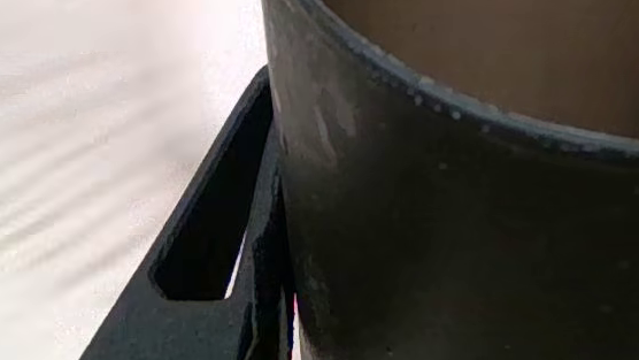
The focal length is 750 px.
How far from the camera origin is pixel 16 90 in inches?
17.86

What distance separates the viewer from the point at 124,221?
37.3 centimetres

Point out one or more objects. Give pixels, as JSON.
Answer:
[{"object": "cup", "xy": [559, 165]}]

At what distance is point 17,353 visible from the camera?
319 mm

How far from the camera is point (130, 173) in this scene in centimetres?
39.8

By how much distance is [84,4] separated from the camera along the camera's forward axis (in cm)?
52.9
